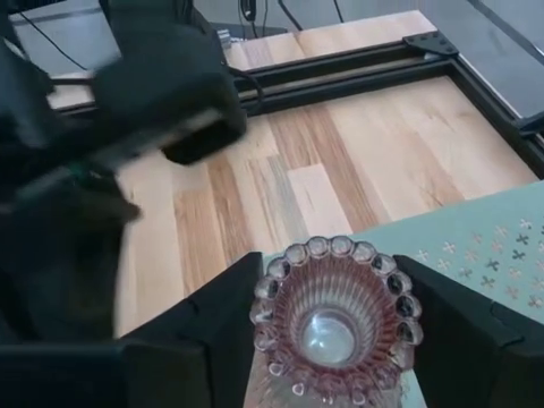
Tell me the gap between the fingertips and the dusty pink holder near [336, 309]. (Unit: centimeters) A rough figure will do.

I'd put it at 2 centimeters.

